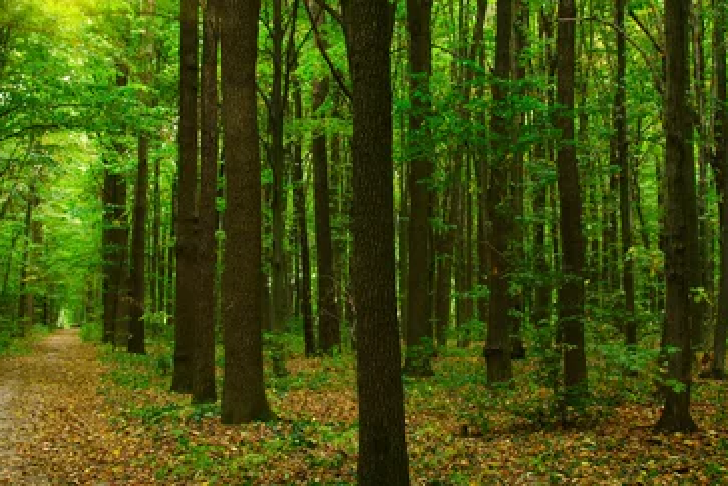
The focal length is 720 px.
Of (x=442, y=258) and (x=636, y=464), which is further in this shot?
(x=442, y=258)

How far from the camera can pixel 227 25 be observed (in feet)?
33.9

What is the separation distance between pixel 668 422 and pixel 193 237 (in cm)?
891

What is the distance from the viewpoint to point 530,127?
32.7ft

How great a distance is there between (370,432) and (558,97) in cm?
682

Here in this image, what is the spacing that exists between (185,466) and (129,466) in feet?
3.27

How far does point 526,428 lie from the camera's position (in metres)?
10.1

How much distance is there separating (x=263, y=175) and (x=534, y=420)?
40.8 ft

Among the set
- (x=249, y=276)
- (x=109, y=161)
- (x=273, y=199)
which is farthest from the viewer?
(x=109, y=161)

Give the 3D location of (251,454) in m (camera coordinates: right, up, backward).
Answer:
(-1.32, -2.50, -8.53)

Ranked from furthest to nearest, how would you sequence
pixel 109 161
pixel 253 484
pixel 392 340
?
pixel 109 161
pixel 253 484
pixel 392 340

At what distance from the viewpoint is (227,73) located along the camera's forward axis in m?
10.4

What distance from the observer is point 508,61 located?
13.2 m

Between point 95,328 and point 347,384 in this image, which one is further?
point 95,328

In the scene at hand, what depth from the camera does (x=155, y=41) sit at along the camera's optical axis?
24720 millimetres

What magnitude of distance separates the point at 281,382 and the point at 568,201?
7.70 meters

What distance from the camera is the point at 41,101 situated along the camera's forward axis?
19.9m

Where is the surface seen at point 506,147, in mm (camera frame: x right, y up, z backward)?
(2056, 1373, -10329)

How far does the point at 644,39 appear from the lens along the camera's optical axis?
23.4 metres

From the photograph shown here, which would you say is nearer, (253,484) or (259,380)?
(253,484)

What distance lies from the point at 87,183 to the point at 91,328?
892 centimetres

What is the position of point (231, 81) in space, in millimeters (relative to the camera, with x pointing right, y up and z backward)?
(-1895, 2316, -10354)

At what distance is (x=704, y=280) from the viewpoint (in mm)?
18466
